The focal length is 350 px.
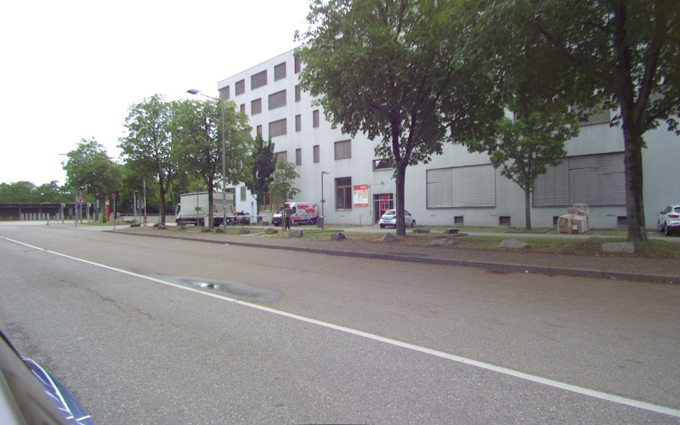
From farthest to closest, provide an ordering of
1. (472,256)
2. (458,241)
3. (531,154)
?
(531,154), (458,241), (472,256)

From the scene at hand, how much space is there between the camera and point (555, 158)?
991 inches

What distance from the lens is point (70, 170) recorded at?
45.2m

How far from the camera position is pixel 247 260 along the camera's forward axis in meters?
11.5

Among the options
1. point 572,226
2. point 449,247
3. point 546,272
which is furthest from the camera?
point 572,226

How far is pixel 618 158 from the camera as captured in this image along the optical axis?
23.0 meters

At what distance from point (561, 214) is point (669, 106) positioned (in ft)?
50.3

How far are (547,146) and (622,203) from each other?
7105 mm

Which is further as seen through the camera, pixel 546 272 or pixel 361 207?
pixel 361 207

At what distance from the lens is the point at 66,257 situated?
13.4 metres

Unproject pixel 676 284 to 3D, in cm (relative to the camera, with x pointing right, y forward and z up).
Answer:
(645, 665, -134)

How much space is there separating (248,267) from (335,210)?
2830 cm

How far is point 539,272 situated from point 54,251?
18415mm

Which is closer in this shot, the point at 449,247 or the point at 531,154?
the point at 449,247

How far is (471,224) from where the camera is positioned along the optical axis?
94.7 ft

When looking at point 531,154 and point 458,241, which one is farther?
point 531,154

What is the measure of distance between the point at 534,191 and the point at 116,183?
141 ft

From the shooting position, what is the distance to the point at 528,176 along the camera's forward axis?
889 inches

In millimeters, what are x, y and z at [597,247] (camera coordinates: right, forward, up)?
(7785, 10465, -1043)

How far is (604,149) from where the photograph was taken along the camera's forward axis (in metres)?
23.3

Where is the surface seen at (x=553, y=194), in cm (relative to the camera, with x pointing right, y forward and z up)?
(1559, 2525, 118)

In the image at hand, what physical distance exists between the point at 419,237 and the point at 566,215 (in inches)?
452

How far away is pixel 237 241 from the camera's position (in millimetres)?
17719
